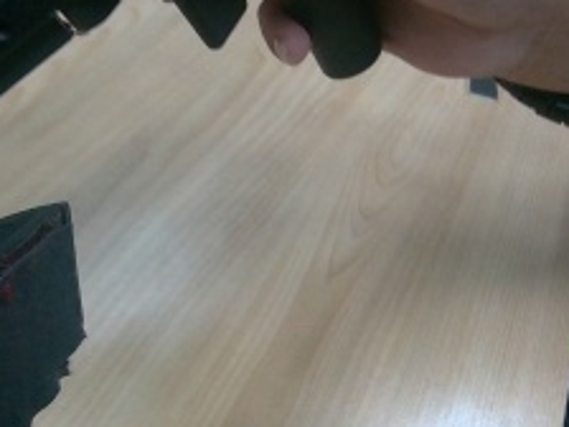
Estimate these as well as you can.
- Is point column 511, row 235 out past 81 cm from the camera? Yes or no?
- no
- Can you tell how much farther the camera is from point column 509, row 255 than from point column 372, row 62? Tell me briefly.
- It's 11.7 cm farther away.
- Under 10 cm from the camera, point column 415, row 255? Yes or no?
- no
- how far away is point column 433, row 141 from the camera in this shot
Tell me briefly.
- Roughly 36.5 cm from the viewpoint.
